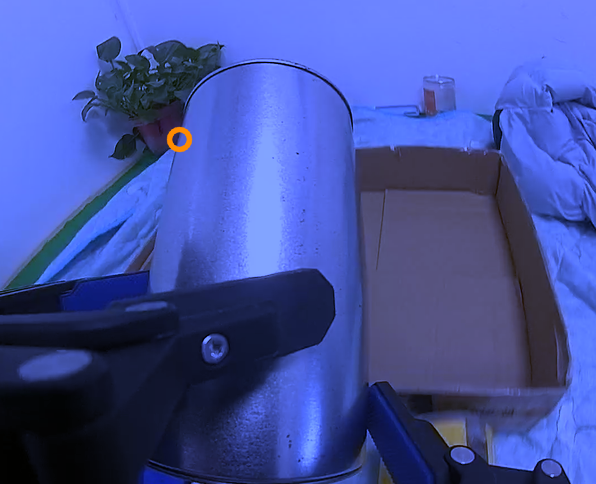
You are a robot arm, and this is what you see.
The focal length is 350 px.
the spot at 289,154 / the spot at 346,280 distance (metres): 0.05
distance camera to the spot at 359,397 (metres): 0.10
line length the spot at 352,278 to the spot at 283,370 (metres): 0.04
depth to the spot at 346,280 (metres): 0.11
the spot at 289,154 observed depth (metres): 0.11
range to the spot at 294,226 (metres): 0.10
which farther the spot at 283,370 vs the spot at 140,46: spot at 140,46
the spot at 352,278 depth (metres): 0.11
